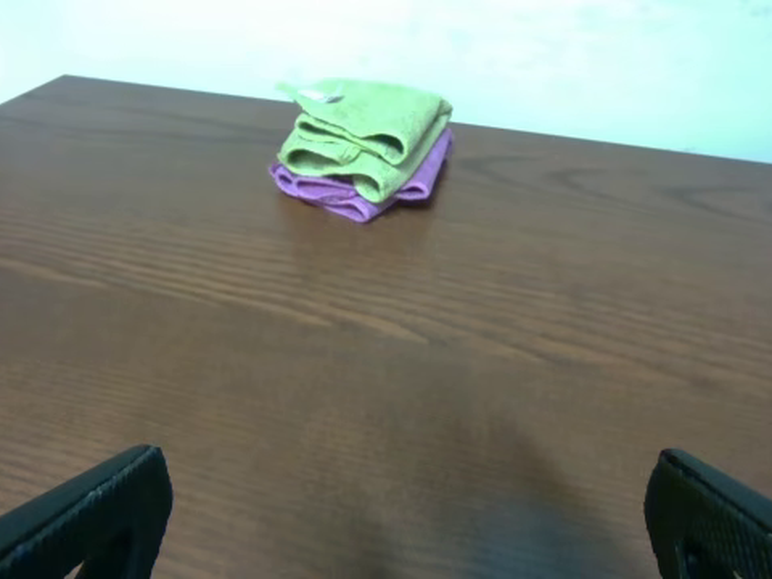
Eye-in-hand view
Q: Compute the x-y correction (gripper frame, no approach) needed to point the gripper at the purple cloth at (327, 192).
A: 6.3 cm left, then 4.4 cm down
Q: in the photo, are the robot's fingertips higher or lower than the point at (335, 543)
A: higher
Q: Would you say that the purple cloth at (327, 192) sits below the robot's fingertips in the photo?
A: no
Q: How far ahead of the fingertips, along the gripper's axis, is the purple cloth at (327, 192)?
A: about 34.9 cm
